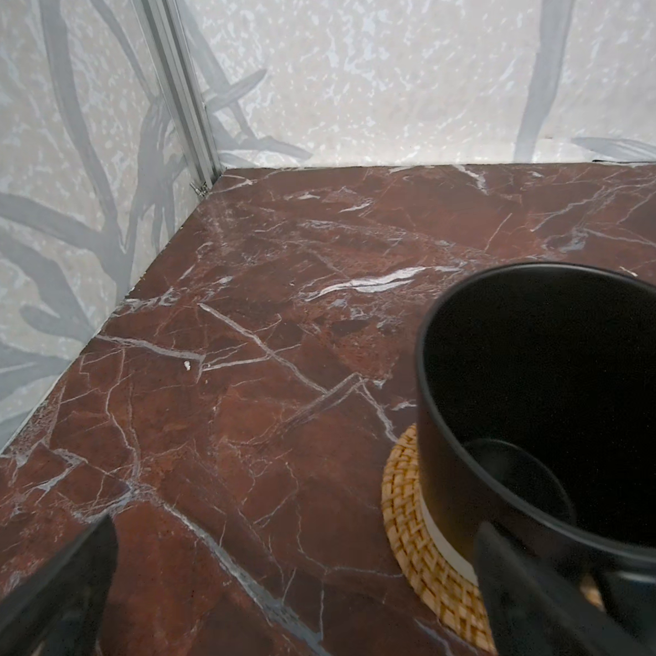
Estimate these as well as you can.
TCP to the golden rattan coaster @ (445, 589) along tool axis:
3 cm.
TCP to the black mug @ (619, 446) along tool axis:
4 cm.
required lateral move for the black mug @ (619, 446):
Right.
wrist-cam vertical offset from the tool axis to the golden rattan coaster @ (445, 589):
Down by 8 cm.
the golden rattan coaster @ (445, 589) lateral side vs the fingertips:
Right.
